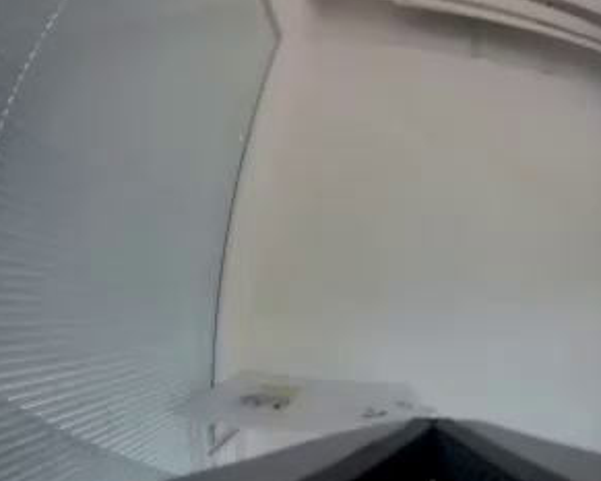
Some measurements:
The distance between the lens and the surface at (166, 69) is 91.6 cm.
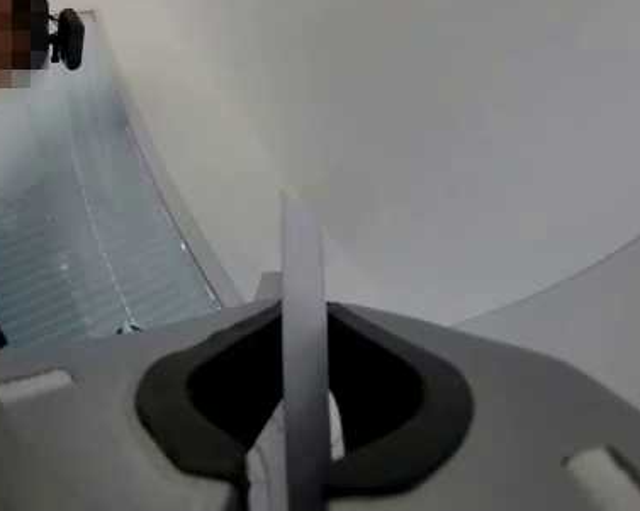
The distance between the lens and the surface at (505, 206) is 31.9 cm.
